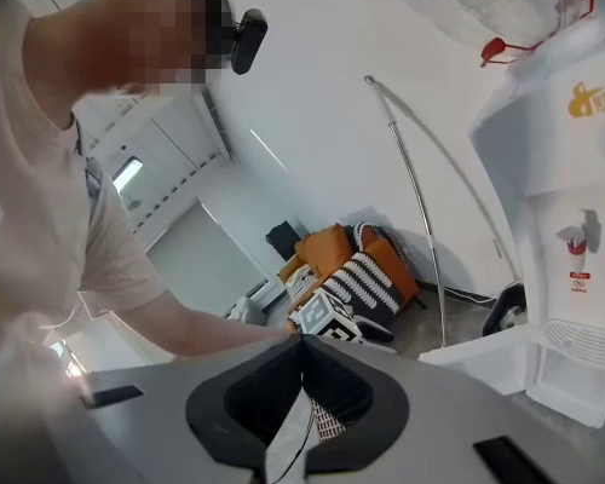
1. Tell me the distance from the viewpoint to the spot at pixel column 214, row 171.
Maybe 317.2 centimeters.
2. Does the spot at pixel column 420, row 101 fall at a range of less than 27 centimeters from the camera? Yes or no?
No
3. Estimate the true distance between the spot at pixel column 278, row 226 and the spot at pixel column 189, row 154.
That's roughly 191.7 centimeters.
